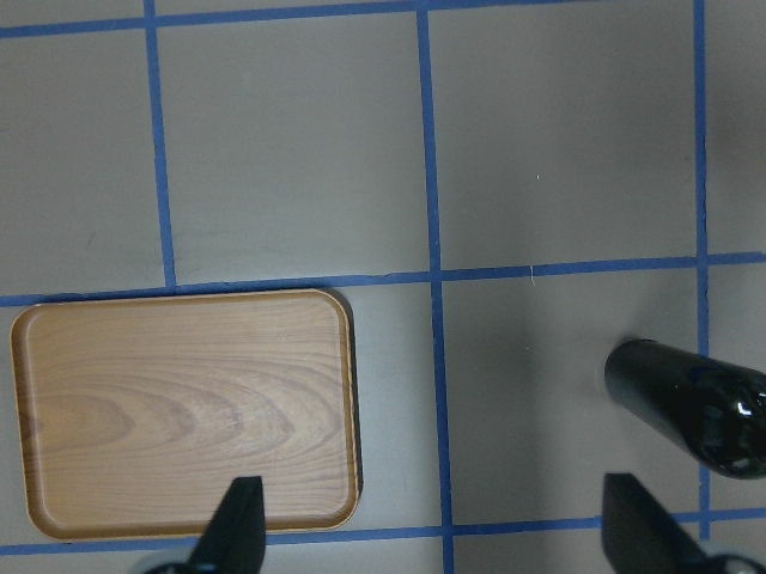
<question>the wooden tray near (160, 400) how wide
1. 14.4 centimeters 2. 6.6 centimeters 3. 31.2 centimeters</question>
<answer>3. 31.2 centimeters</answer>
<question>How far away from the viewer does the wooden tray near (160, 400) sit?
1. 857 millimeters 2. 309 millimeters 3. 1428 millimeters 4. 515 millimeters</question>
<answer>4. 515 millimeters</answer>
